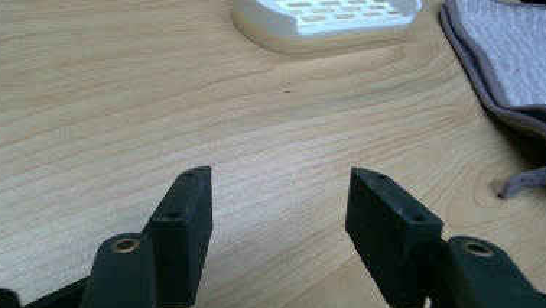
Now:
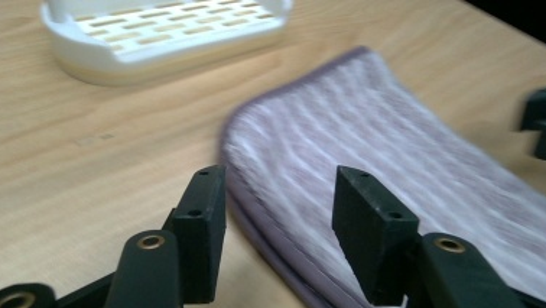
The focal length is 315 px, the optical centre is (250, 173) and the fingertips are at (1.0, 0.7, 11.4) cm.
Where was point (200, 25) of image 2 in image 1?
[345, 12]
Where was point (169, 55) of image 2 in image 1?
[330, 33]
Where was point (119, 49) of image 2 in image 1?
[297, 22]
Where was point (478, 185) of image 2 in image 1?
out of view
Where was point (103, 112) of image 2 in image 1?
[279, 71]
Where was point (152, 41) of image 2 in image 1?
[311, 19]
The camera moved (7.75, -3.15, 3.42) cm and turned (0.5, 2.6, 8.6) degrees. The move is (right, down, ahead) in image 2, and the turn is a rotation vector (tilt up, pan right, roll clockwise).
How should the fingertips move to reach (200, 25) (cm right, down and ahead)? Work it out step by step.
Match in image 1: (345, 12)
Lens distortion: small
Corrected for the turn = (345, 12) rotated by (-0.5, -2.6, -8.6) degrees = (305, 6)
Disparity in x = 305 - 200 = 105 px
Pixels from centre = 305 - 250 = 55 px
Depth = (focal length * move right - pixels from centre * move ahead) / disparity = (315 * 7.75 - 55 * 3.42) / 105 = (2441.25 - 188.1) / 105 = 2253.15 / 105 = 21.5 cm
Right of the camera = (x - centre x) * depth / focal length = (200 - 250) * 21.5 / 315 = -3.4 cm
Down from the camera = (y - centre y) * depth / focal length = (25 - 173) * 21.5 / 315 = -10.1 cm
Offset = (right, down, depth) - fingertips = (-3.4, -10.1, 21.5) - (1.0, 0.7, 11.4) = (-4.4, -10.8, 10.1) cm
Would closing now pinch that exact spot? no
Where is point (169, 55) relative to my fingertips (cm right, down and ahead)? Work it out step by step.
Match in image 1: (330, 33)
Lens distortion: small
Corrected for the turn = (330, 33) rotated by (-0.5, -2.6, -8.6) degrees = (293, 28)
Disparity in x = 293 - 169 = 124 px
Pixels from centre = 293 - 250 = 43 px
Depth = (focal length * move right - pixels from centre * move ahead) / disparity = (315 * 7.75 - 43 * 3.42) / 124 = (2441.25 - 147.06) / 124 = 2294.19 / 124 = 18.5 cm
Right of the camera = (x - centre x) * depth / focal length = (169 - 250) * 18.5 / 315 = -4.8 cm
Down from the camera = (y - centre y) * depth / focal length = (55 - 173) * 18.5 / 315 = -6.9 cm
Offset = (right, down, depth) - fingertips = (-4.8, -6.9, 18.5) - (1.0, 0.7, 11.4) = (-5.8, -7.6, 7.1) cm
Would closing now pinch that exact spot? no
